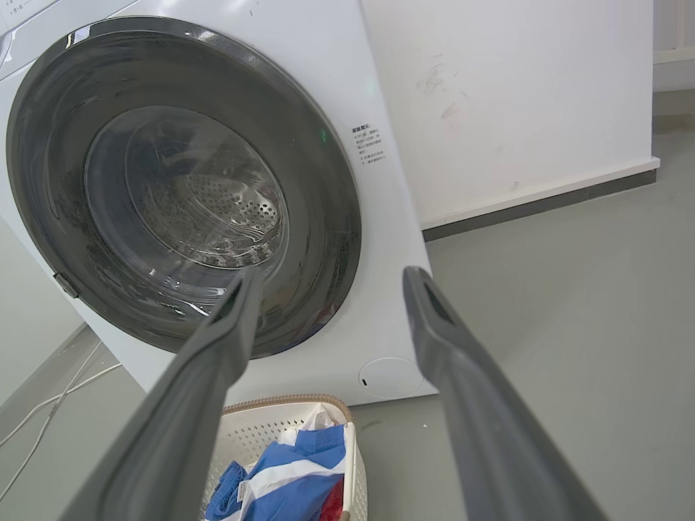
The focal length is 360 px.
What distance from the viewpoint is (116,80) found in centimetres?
37.8

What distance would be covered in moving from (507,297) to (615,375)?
26.7 cm

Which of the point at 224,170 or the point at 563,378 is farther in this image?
the point at 563,378

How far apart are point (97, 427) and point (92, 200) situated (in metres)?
0.75

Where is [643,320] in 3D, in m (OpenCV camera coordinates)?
(0.551, 0.112, 0.682)

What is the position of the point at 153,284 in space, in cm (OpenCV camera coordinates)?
(-31.9, 3.8, 56.8)

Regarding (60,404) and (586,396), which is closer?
(586,396)

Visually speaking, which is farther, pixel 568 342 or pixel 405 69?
pixel 405 69

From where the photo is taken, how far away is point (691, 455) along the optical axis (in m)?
0.49

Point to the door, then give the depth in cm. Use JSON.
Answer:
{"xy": [329, 238], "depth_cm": 45.3}

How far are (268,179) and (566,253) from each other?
78.0 centimetres

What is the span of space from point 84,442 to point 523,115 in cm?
143.7

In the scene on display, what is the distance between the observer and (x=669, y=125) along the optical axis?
122.7 cm

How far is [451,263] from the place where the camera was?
1.03 m

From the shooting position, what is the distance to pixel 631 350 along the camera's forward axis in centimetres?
64.2

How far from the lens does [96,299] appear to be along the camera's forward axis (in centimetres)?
54.0

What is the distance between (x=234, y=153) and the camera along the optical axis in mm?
467

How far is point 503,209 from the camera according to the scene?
1087 mm
